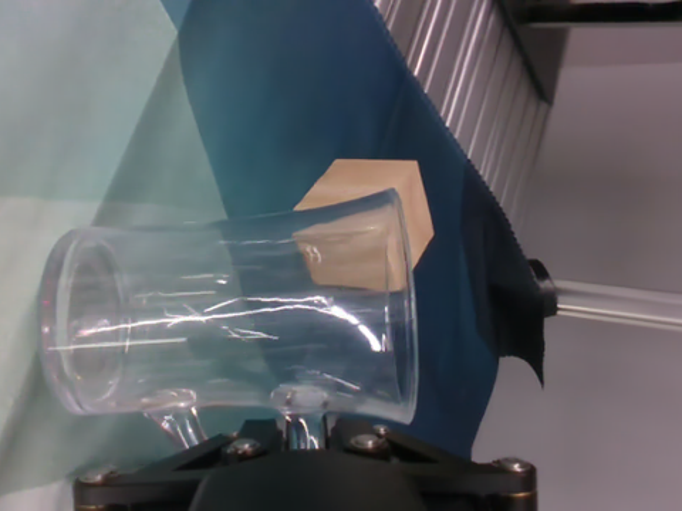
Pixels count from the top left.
I need to know which is nearer the camera, the point at 76,281 or the point at 496,237. The point at 76,281 is nearer.
Out of the point at 596,379 and the point at 289,154, which is closer in? The point at 289,154 sits closer.
Would the point at 628,473 be more than 20 inches from the camera in this shot? Write 1 for yes and 0 for no. 1
I'm wondering how far the point at 596,379 is from the point at 496,237. About 13.1 inches.
